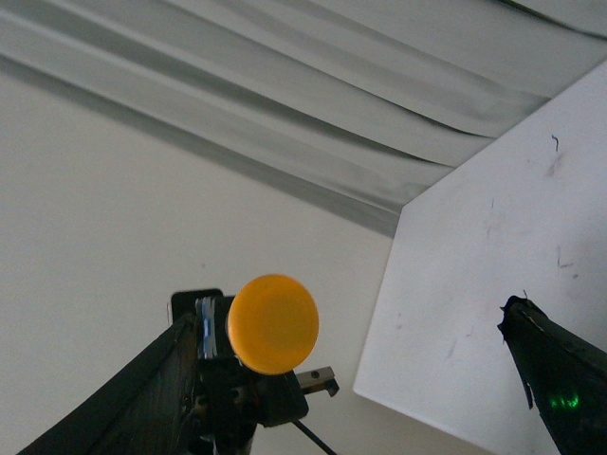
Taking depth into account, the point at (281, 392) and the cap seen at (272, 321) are 4.5 in apart.
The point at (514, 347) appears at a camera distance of 3.8 in.
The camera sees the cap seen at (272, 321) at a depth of 5.7 in.
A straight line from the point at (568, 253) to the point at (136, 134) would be 34.0 in long.
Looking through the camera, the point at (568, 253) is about 16.3 in away.
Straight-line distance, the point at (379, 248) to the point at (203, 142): 19.9 in.
